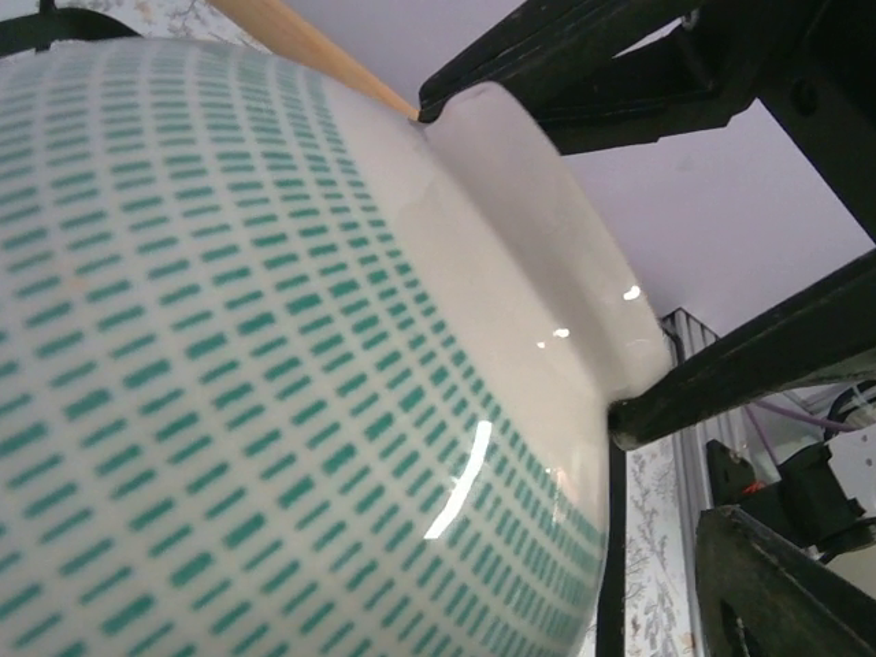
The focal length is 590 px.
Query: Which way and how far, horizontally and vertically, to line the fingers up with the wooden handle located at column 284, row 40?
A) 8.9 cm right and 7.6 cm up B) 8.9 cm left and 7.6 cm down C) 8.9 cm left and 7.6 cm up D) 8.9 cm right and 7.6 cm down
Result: C)
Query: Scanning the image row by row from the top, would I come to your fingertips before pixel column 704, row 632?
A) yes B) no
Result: A)
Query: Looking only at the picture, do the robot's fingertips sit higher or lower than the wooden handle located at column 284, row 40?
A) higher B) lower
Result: B)
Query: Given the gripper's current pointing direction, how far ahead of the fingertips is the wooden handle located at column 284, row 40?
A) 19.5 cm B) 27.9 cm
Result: A)
